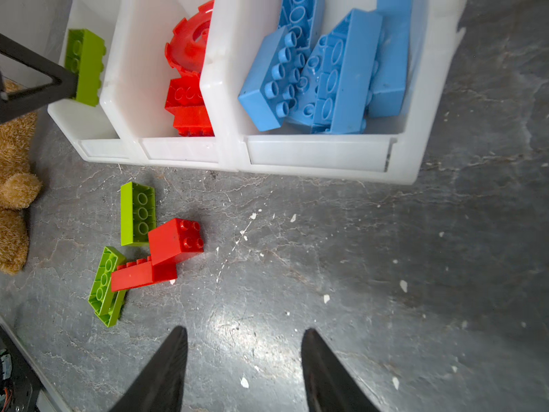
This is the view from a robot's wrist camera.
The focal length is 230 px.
In a mirrored copy of this image, which would be further left, the blue lego located at (267, 95) or the red lego located at (175, 239)? -> the blue lego
A scan reads the image's pixels row by row starting from the top. Which does it reach first, the blue lego located at (267, 95) or the red lego located at (175, 239)? -> the blue lego
If this photo were rotated 180 degrees, would the red lego located at (175, 239) end up left of centre? -> no
Should someone behind the camera, looking the same way, grab the green lego located at (139, 201) with their left or right hand to avoid reaching across their body? -> left
Were the two exactly the same model, which would appear bigger in this gripper's view, the green lego located at (139, 201) or the blue lego located at (267, 95)? -> the blue lego
If the blue lego located at (267, 95) and the green lego located at (139, 201) swapped places, which one would move rightward in the picture, the green lego located at (139, 201) or the blue lego located at (267, 95)? -> the green lego
